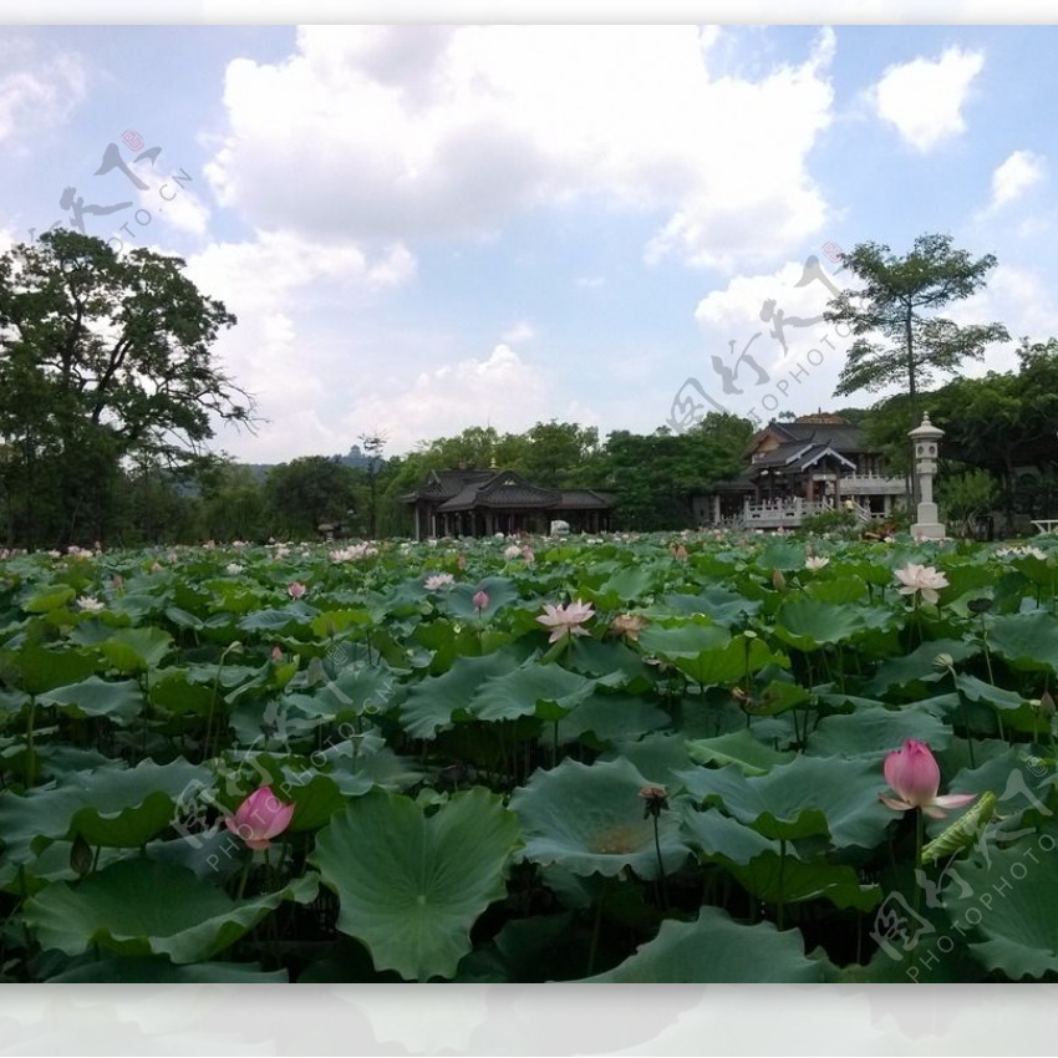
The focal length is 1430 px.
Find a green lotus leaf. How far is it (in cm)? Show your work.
Pixel: (148, 912)
Edge pixels: (26, 915), (316, 894)
Apparent size = √((316 − 26)² + (915 − 894)²) = 291 px
Physical size ≈ 52.0 cm
Depth = focal length × physical size / apparent size = 1430 × 52.0 / 291 = 255.5 cm
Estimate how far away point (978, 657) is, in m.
3.562
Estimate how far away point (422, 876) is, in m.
2.624
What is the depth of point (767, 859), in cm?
252.6
